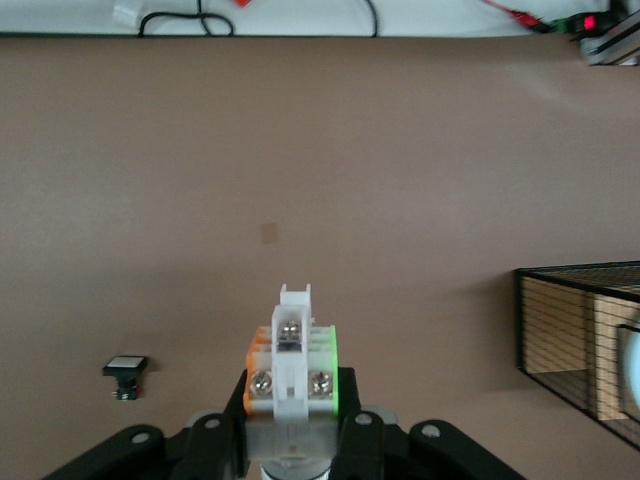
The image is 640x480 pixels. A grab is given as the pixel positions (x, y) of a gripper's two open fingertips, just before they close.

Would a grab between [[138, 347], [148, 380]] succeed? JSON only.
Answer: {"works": true}

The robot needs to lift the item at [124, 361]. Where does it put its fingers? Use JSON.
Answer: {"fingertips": [[99, 375], [158, 368]]}

